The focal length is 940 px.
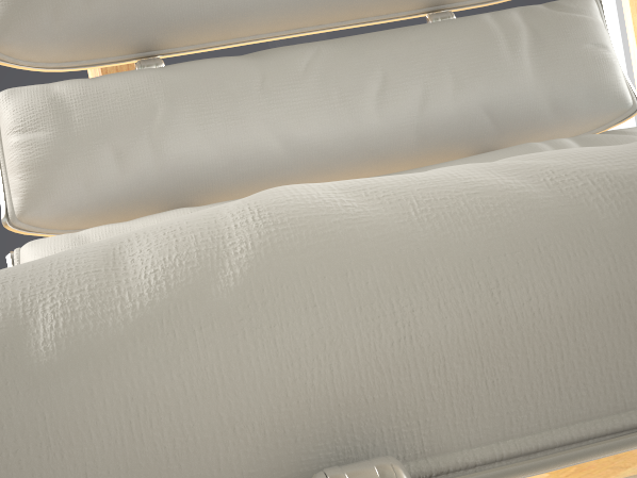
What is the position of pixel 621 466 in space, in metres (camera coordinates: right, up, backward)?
(0.36, -0.27, -1.12)

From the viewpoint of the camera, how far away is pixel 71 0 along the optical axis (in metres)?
0.79

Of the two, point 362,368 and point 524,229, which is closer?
point 362,368

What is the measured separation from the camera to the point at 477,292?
10.6 inches

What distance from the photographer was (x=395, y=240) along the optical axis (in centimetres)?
28

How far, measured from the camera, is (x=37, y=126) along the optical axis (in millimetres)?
753

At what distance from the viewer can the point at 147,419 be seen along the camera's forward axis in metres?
0.25

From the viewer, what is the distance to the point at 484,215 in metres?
0.28

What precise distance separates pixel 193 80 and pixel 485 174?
1.65ft

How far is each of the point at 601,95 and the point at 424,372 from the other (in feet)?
2.09

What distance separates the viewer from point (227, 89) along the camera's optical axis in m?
0.77

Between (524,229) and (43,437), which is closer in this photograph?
(43,437)

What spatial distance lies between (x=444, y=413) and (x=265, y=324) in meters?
0.06

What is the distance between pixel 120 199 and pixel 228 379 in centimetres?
53

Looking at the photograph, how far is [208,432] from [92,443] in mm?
30

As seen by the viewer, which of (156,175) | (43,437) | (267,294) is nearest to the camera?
(43,437)

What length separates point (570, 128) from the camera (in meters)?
0.85

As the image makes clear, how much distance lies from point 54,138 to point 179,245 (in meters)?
0.51

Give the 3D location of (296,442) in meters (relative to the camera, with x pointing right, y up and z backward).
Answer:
(-0.01, -0.05, -0.25)

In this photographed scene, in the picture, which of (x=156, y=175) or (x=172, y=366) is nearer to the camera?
(x=172, y=366)

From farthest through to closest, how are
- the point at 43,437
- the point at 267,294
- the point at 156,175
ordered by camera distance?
the point at 156,175
the point at 267,294
the point at 43,437

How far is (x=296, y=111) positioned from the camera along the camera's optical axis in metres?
0.78

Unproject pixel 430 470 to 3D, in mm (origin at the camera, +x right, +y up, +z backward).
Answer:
(31, -63, -259)
